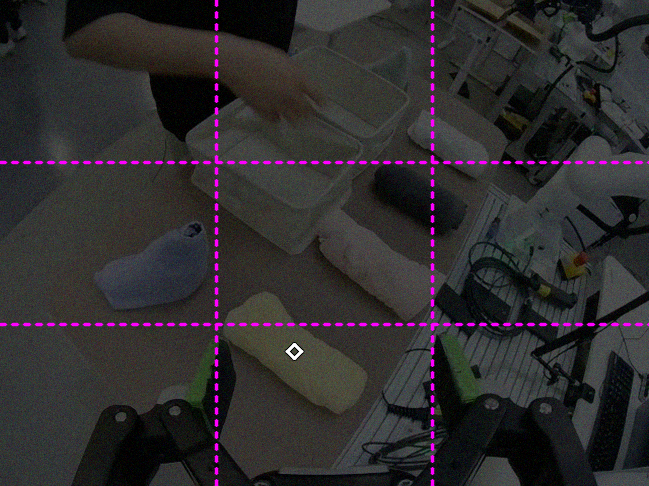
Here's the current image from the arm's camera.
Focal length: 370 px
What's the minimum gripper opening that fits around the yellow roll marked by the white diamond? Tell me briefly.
8.5 cm

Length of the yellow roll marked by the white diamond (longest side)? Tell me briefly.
My estimate is 23.0 cm.

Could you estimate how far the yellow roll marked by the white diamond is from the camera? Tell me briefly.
It's 52.8 cm away.

